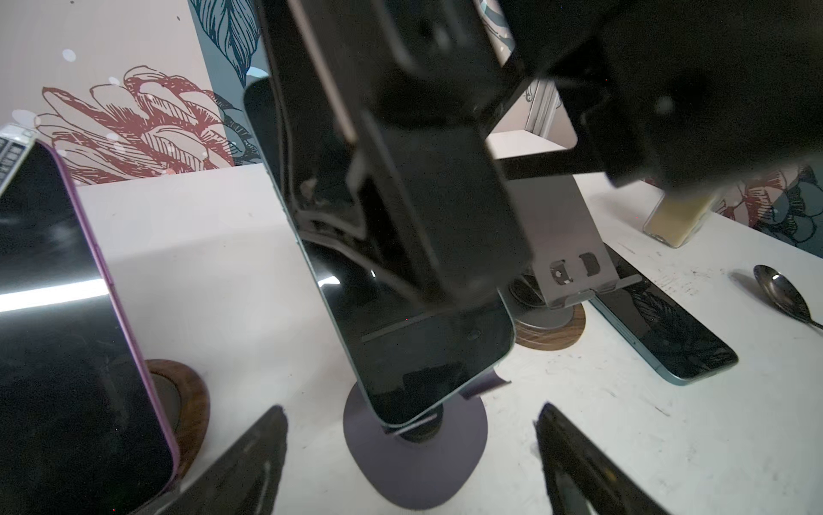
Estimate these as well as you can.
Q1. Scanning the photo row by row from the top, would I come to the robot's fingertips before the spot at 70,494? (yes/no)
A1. Yes.

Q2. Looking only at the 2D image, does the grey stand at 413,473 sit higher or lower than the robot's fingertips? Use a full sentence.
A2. In the 2D image, the grey stand at 413,473 appears lower than the robot's fingertips.

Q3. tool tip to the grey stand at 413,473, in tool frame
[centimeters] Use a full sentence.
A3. Measured from the fingertips in the gripper frame, the grey stand at 413,473 lies 0.2 centimetres to the right, 8.2 centimetres down and 2.6 centimetres forward.

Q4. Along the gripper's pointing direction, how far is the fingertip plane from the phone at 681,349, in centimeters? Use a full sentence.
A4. The approach depth from the fingertips to the phone at 681,349 is about 10.5 centimetres.

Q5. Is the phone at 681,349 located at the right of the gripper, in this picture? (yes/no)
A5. Yes.

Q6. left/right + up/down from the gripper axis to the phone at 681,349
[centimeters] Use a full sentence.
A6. To line the gripper up with the phone at 681,349 in its own frame, it should move 21.1 centimetres to the right and 7.6 centimetres down.

